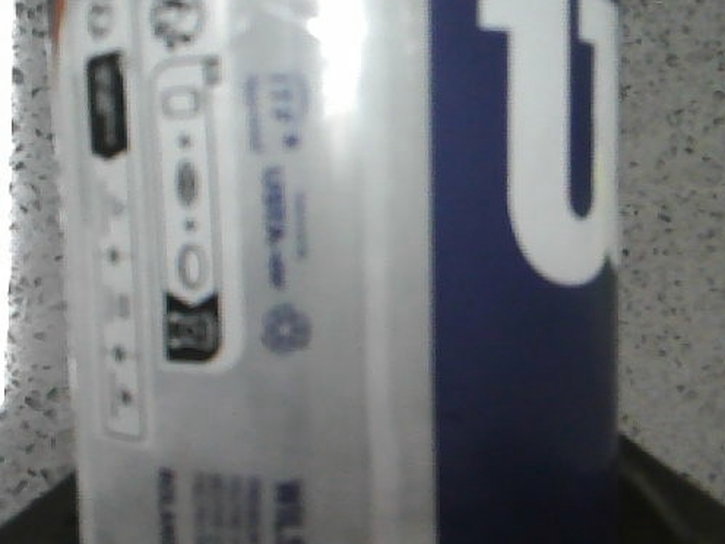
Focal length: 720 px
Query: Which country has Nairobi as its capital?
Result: Kenya
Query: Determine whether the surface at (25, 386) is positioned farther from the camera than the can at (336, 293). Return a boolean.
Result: true
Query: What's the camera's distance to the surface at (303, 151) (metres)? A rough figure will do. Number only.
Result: 0.06
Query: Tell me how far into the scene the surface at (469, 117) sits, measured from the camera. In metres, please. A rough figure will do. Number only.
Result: 0.07
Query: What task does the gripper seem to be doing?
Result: It seems to be grasping or holding a shiny packaged container.
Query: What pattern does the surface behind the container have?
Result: Small dark speckles
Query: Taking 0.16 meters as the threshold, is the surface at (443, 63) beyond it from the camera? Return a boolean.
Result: false
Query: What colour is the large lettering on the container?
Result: White
